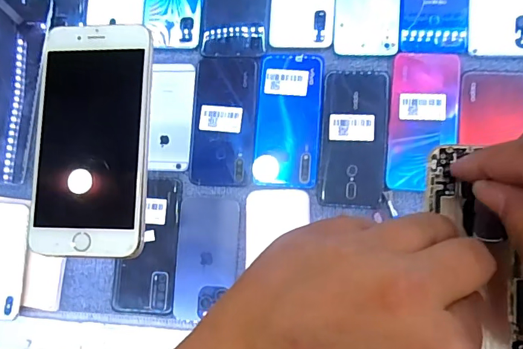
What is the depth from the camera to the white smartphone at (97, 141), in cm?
25.1
